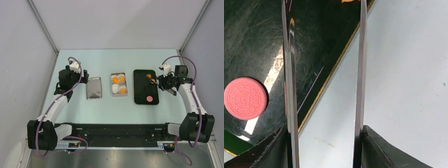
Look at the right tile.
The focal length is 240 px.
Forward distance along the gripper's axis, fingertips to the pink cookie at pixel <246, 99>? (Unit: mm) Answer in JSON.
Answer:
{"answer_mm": 78}
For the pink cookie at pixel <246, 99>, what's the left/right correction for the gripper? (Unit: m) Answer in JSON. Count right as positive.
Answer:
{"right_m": -0.081}
